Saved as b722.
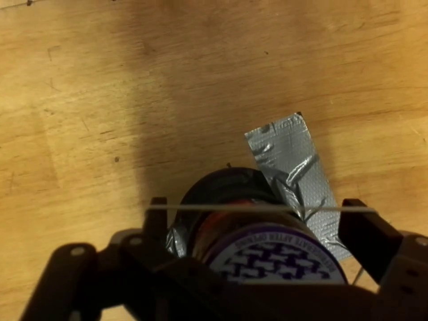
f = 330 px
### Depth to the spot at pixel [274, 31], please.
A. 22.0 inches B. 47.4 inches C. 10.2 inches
C

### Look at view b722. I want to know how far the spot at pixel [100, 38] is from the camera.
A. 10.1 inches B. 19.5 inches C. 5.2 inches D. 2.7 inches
A

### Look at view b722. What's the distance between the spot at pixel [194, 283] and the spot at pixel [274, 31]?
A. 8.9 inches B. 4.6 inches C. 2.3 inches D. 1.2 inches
A

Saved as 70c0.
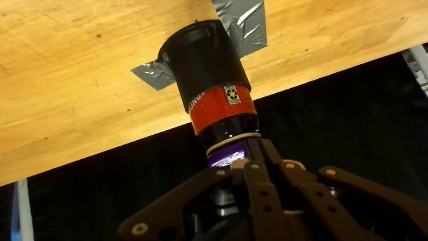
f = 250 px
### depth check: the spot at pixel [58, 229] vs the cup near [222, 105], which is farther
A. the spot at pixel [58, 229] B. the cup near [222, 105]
A

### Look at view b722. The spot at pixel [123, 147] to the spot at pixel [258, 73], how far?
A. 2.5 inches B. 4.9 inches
B

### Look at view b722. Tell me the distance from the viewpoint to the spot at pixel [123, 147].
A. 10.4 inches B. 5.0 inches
A

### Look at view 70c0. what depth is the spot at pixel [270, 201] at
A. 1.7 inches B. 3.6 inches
B

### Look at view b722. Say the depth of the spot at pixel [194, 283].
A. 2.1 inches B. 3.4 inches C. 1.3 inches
B

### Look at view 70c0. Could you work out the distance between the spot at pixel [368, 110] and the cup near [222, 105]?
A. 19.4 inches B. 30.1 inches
B

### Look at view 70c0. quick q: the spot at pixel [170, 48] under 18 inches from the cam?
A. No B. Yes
B

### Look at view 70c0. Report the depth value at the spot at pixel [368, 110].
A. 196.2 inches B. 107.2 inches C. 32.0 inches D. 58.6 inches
C

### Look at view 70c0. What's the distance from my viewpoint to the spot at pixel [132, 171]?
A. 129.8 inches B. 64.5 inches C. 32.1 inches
C

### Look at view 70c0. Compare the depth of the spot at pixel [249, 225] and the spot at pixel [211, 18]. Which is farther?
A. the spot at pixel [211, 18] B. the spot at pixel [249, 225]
A

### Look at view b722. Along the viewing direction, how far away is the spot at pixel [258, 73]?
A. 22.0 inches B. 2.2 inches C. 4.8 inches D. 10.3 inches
D

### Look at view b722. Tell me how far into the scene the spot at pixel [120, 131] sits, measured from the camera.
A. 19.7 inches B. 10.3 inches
B

